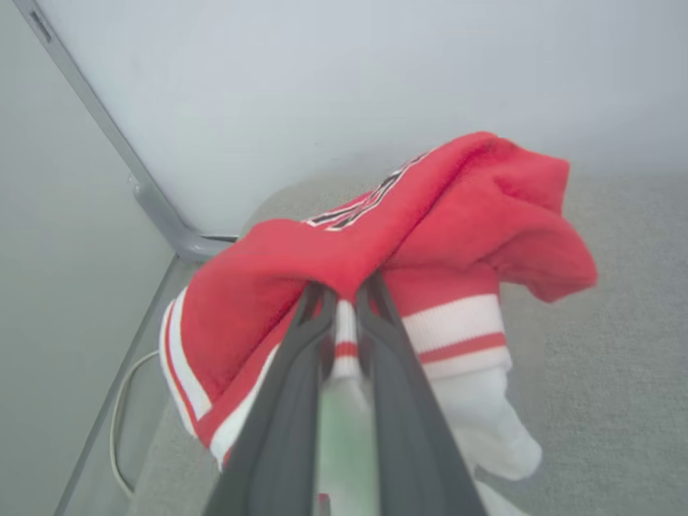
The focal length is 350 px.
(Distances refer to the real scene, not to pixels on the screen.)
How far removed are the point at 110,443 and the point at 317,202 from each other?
1.699 feet

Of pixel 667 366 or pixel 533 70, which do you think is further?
pixel 533 70

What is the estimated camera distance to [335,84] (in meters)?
0.46

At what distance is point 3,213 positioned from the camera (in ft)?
1.36

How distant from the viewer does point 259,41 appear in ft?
1.44

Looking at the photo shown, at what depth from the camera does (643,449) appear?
190 mm

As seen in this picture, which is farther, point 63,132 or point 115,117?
point 115,117

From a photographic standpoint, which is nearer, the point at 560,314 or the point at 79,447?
the point at 560,314

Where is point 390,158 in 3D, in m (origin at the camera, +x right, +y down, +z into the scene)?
(0.072, -0.157, 0.538)

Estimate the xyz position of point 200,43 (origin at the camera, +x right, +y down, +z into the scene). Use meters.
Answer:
(-0.191, -0.285, 0.453)

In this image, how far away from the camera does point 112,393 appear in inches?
22.92

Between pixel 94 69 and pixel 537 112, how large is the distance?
637mm

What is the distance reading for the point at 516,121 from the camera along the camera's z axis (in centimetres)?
45.0

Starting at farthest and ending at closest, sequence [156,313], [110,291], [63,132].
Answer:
[156,313], [110,291], [63,132]

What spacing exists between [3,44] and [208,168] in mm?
303

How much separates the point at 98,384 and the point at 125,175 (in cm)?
34.2

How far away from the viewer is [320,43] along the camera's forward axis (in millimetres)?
424

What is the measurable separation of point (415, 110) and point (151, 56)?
37.7 centimetres

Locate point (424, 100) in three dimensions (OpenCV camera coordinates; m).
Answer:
(0.108, -0.212, 0.455)

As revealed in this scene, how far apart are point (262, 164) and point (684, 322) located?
57.1cm

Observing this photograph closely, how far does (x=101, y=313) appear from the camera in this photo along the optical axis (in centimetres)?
55.8

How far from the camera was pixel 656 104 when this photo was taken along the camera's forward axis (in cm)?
39.3

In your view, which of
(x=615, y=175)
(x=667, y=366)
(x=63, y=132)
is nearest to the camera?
(x=667, y=366)
